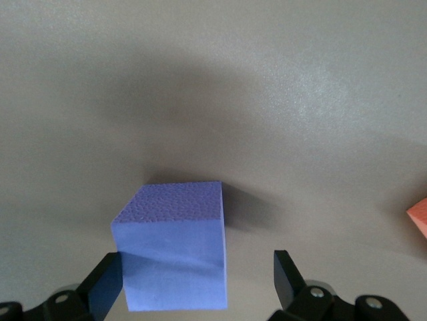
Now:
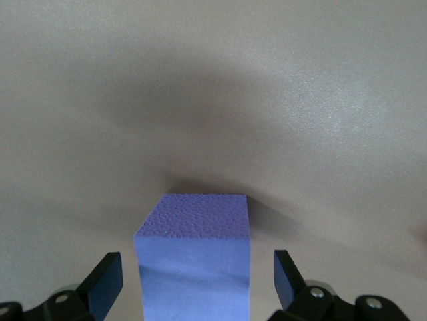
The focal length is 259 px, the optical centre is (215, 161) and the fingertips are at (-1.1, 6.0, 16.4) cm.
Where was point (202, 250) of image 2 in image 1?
[176, 233]
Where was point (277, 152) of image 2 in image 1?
[248, 139]
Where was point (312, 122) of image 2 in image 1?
[279, 108]
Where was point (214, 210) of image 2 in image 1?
[189, 196]
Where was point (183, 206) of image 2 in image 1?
[160, 195]
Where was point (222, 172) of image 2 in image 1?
[198, 161]
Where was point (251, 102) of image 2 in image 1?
[219, 92]
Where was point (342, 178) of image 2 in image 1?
[311, 160]
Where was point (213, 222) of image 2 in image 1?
[188, 206]
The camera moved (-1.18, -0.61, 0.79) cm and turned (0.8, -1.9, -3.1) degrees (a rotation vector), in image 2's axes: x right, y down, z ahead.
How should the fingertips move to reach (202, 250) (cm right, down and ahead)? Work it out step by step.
Match in image 1: (176, 233)
Lens distortion: small
Without the rotation = (176, 233) rotated by (-0.8, 1.9, 3.1) degrees = (181, 235)
Disparity in x = 181 − 202 = -21 px
Pixels from centre = 181 − 215 = -34 px
Depth = (focal length × move right − pixels from centre × move ahead) ÷ disparity = (259 × (-1.18) − (-34) × 0.79) ÷ (-21) = (-305.62 − (-26.86)) ÷ (-21) = -278.76 ÷ (-21) = 13.3 cm
Right of the camera = (x − centre x) × depth ÷ focal length = (202 − 215) × 13.3 ÷ 259 = -0.7 cm
Down from the camera = (y − centre y) × depth ÷ focal length = (250 − 161) × 13.3 ÷ 259 = 4.6 cm
Offset = (right, down, depth) − fingertips = (-0.7, 4.6, 13.3) − (-1.1, 6.0, 16.4) = (0.4, -1.4, -3.1) cm
Between the fingers? maybe
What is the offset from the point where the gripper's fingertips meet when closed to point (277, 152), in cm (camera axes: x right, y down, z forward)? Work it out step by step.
Match in image 1: (248, 139)
Lens distortion: small
Without the rotation = (248, 139) rotated by (-0.8, 1.9, 3.1) degrees = (258, 145)
Disparity in x = 258 − 277 = -19 px
Pixels from centre = 258 − 215 = 43 px
Depth = (focal length × move right − pixels from centre × move ahead) ÷ disparity = (259 × (-1.18) − 43 × 0.79) ÷ (-19) = (-305.62 − 33.97) ÷ (-19) = -339.59 ÷ (-19) = 17.9 cm
Right of the camera = (x − centre x) × depth ÷ focal length = (277 − 215) × 17.9 ÷ 259 = 4.3 cm
Down from the camera = (y − centre y) × depth ÷ focal length = (152 − 161) × 17.9 ÷ 259 = -0.6 cm
Offset = (right, down, depth) − fingertips = (4.3, -0.6, 17.9) − (-1.1, 6.0, 16.4) = (5.4, -6.6, 1.5) cm
Between the fingers? no
